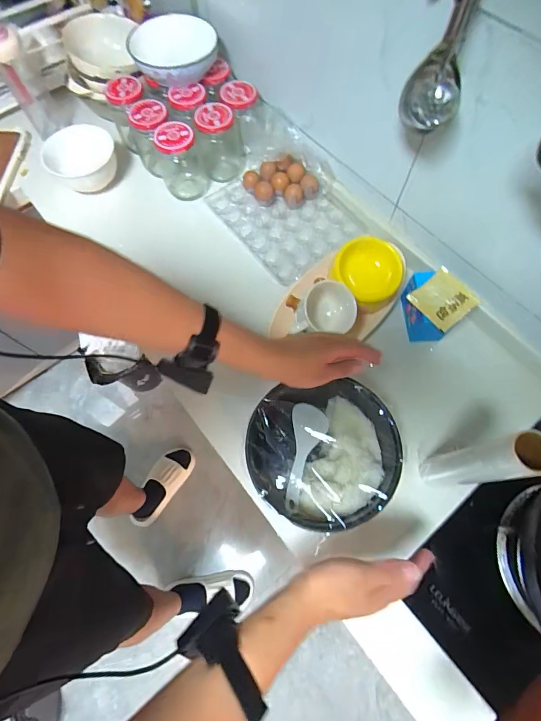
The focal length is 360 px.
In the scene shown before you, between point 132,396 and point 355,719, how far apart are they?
1.29 metres

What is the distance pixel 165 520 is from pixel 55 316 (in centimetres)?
112.5

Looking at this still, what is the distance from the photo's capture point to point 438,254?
70.8cm

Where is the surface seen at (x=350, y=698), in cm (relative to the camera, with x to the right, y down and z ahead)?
(24.3, 102.4, 108.9)

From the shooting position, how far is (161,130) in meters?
0.72

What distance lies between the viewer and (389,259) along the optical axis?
658 mm

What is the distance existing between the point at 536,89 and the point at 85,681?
5.452 feet

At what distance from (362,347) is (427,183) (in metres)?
0.36

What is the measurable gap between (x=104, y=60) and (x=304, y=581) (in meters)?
1.17

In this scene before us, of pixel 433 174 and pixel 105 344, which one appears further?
pixel 105 344

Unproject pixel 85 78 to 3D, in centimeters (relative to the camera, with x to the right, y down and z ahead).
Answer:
(-41.7, -63.4, 81.0)

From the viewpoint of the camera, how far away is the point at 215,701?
0.30 m

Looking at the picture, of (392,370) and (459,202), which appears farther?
(392,370)

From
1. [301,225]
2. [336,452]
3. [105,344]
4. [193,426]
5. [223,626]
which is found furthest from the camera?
[193,426]

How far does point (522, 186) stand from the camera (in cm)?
53.2

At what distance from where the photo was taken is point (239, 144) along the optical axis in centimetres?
81.8

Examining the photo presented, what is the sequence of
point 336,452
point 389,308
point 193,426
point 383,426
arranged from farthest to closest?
point 193,426, point 389,308, point 336,452, point 383,426

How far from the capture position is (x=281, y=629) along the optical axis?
1.156 ft

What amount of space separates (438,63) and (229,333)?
44.9 centimetres

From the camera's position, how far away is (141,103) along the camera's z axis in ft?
2.46

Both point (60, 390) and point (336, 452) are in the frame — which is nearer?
point (336, 452)

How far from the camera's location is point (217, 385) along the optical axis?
25.82 inches

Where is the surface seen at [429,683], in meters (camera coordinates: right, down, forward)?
(0.221, 0.449, 0.500)
